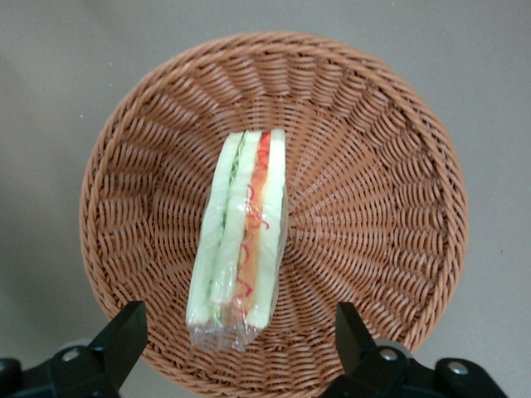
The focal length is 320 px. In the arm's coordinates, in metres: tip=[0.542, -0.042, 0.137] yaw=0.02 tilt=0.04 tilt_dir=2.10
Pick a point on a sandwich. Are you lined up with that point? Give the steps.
Sandwich: pixel (241, 236)
Going straight down, the gripper lands at: (245, 296)
Error right in the picture ≈ -0.003 m
Error up in the picture ≈ 0.029 m
Picture right, in the arm's axes = (cos(yaw), sin(yaw)) = (cos(0.02), sin(0.02)) = (1.000, 0.020)
Picture up, in the arm's axes = (-sin(yaw), cos(yaw)) = (-0.020, 1.000)
Move = error right × picture right + error up × picture up = -0.003 × (1.000, 0.020) + 0.029 × (-0.020, 1.000) = (-0.004, 0.029) m
Target = tip + move = (0.542, -0.042) + (-0.004, 0.029) = (0.538, -0.013) m
Distance to move = √((-0.004)² + 0.029²) = 0.029 m
Lined up (within 0.02 m)? 0.029 ≥ 0.02, so no
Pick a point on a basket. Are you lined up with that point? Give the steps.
Basket: pixel (365, 166)
Going straight down, the gripper lands at: (245, 296)
Error right in the picture ≈ 0.094 m
Error up in the picture ≈ 0.067 m
Picture right, in the arm's axes = (cos(yaw), sin(yaw)) = (cos(0.02), sin(0.02)) = (1.000, 0.020)
Picture up, in the arm's axes = (-sin(yaw), cos(yaw)) = (-0.020, 1.000)
Move = error right × picture right + error up × picture up = 0.094 × (1.000, 0.020) + 0.067 × (-0.020, 1.000) = (0.093, 0.069) m
Target = tip + move = (0.542, -0.042) + (0.093, 0.069) = (0.635, 0.027) m
Distance to move = √(0.093² + 0.069²) = 0.116 m
Lined up (within 0.02 m)? 0.116 ≥ 0.02, so no
